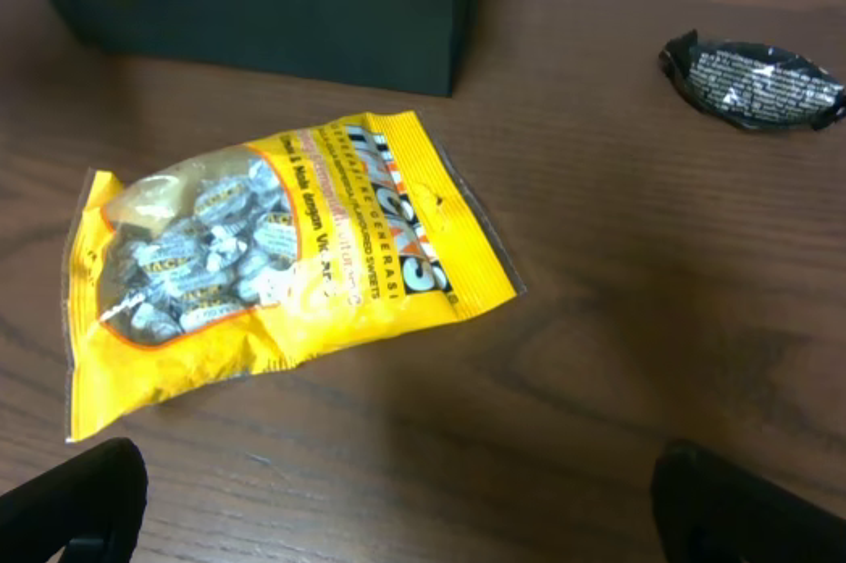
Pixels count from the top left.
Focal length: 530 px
<question>Vertical misalignment, gripper frame, to the gummy packet seen at x=749, y=83: how much and which way?</question>
<answer>up: 6 centimeters</answer>
<question>Are my fingertips within 20 centimeters of the yellow candy bag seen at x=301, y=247? Reply YES or NO.</question>
<answer>YES</answer>
<question>Which direction, left or right, aligns the end effector with the gummy packet seen at x=749, y=83?</question>
<answer>right</answer>
